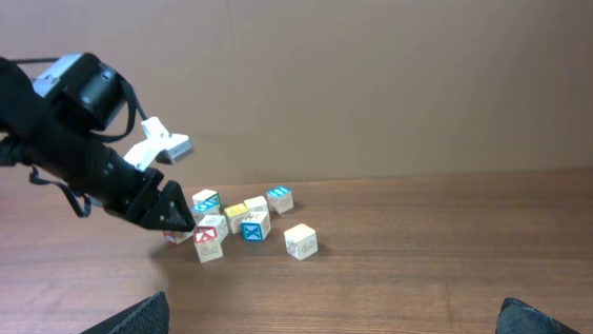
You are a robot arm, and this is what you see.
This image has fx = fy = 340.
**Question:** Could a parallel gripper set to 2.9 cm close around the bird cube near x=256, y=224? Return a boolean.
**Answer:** false

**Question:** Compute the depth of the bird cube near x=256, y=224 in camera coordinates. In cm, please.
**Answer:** 45.8

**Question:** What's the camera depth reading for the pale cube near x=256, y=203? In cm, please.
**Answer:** 50.4

